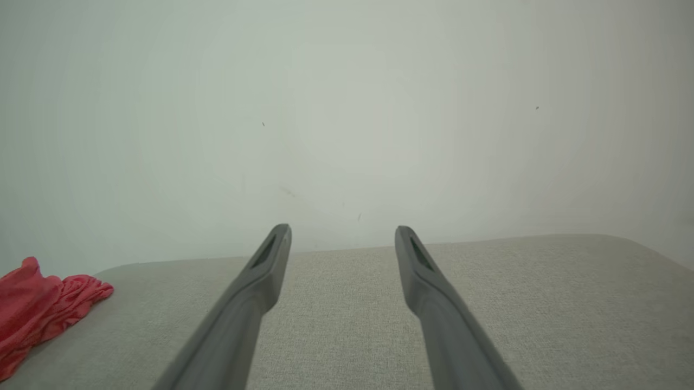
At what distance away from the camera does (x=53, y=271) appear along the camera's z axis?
0.836m

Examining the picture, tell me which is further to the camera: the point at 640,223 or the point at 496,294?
the point at 640,223

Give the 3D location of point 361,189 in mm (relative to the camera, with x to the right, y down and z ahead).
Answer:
(39, -9, 591)

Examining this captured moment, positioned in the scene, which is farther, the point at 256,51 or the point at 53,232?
the point at 53,232

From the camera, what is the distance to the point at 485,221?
22.46 inches

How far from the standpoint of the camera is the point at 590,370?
0.199 metres

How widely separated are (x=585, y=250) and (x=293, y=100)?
0.557 metres

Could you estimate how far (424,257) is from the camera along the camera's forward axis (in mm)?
92

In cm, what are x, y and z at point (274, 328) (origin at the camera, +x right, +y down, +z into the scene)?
(-7.5, 14.6, 28.8)

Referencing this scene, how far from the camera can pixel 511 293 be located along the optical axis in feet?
0.962

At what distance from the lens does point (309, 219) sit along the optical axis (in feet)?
2.077

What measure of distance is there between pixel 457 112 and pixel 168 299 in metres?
0.576

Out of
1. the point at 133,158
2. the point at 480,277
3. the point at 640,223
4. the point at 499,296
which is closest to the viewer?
the point at 499,296

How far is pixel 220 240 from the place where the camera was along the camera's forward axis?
689 millimetres

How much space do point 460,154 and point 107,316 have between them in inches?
25.16

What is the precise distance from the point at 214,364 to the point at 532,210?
649mm

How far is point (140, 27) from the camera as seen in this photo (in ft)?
1.779

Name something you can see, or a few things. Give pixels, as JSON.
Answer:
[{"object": "garment", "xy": [38, 304]}]
